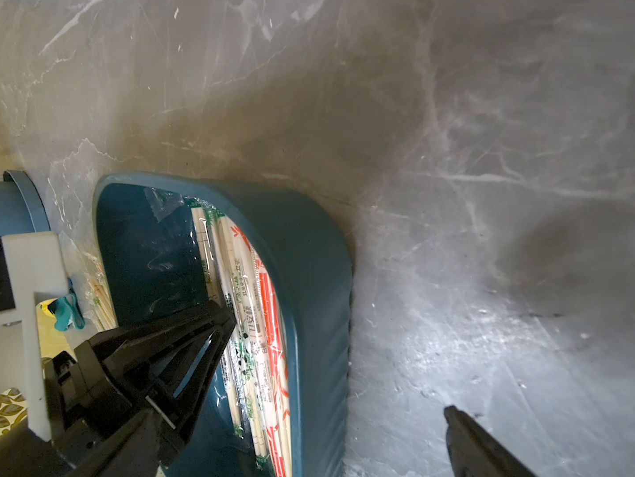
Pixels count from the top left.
> Is the dark teal plastic tray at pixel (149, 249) beyond where the jaws end up after a 9 inches advance along their pointing direction? (yes/no)
No.
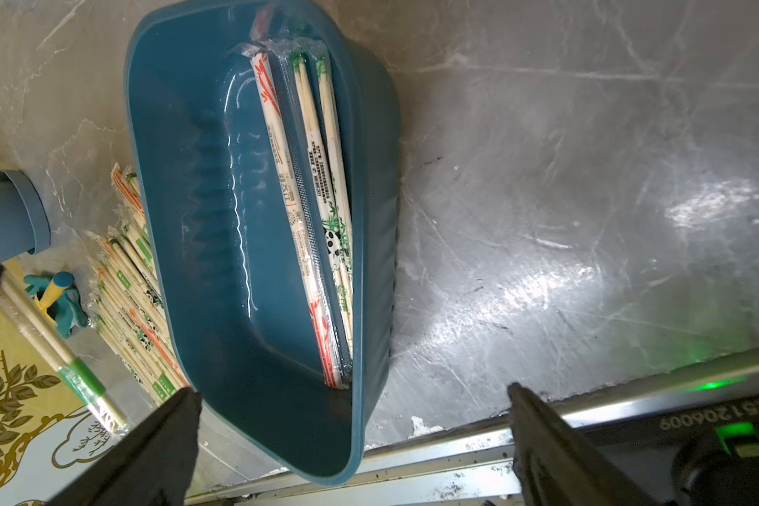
> Is the dark teal plastic tray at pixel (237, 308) beyond where the jaws end up after a 10 inches advance along their pointing direction? (yes/no)
No.
